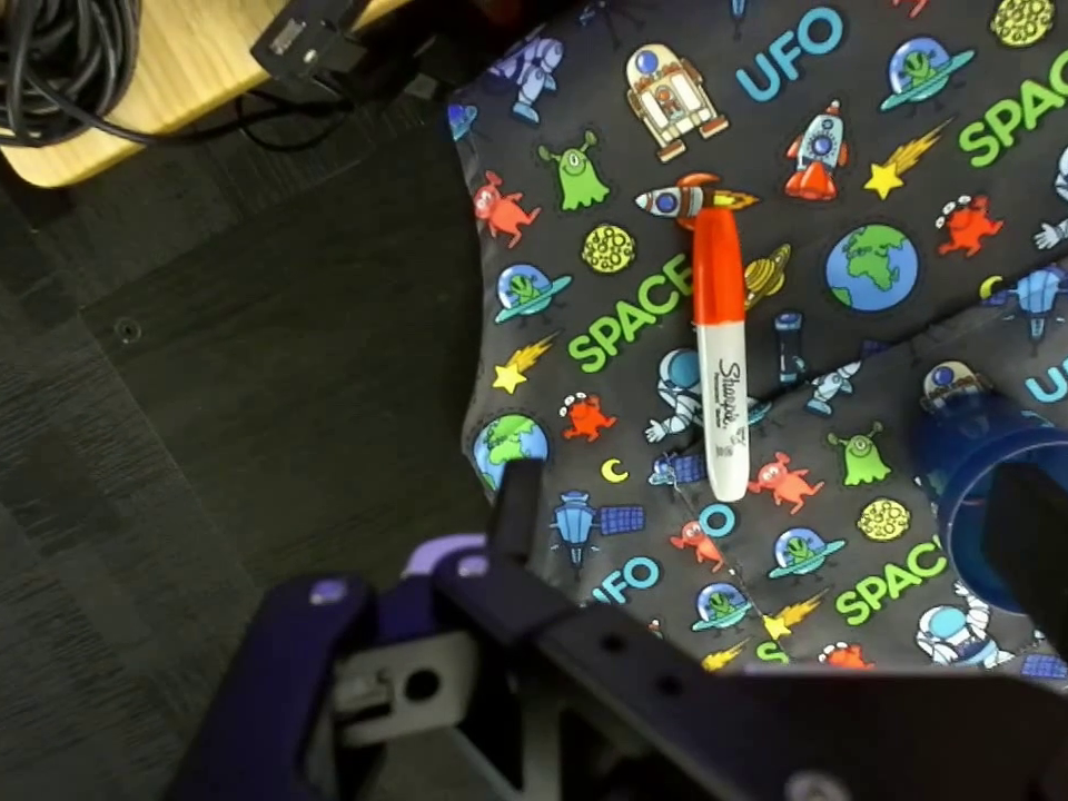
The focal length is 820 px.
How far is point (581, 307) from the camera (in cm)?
38.3
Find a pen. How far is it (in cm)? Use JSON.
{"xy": [721, 357], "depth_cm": 37.0}
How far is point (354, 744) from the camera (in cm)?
10.6
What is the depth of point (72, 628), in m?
1.413
